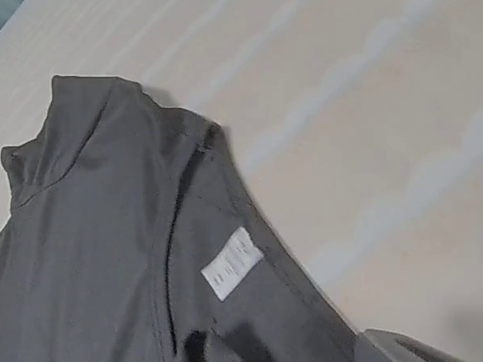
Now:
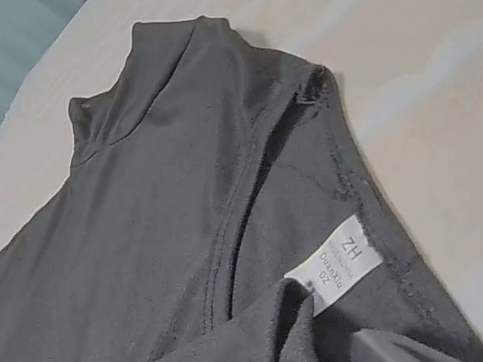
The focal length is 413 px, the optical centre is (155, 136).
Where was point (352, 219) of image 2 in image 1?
[241, 229]
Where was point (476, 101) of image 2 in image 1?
[314, 146]
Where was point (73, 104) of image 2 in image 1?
[5, 152]
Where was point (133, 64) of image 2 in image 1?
[56, 113]
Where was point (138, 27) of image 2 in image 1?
[57, 79]
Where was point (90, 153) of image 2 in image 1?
[28, 196]
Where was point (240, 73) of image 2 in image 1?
[154, 129]
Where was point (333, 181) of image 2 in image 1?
[227, 204]
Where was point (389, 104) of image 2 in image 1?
[260, 149]
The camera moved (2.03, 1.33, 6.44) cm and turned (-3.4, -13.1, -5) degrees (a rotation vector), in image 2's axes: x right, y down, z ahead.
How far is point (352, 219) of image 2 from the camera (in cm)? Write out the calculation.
Match in image 1: (241, 229)
Lens distortion: too large to triangulate
Estimated depth ≈ 12.6 cm
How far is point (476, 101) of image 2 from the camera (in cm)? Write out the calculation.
Match in image 1: (314, 146)
Lens distortion: too large to triangulate
Estimated depth ≈ 11.0 cm
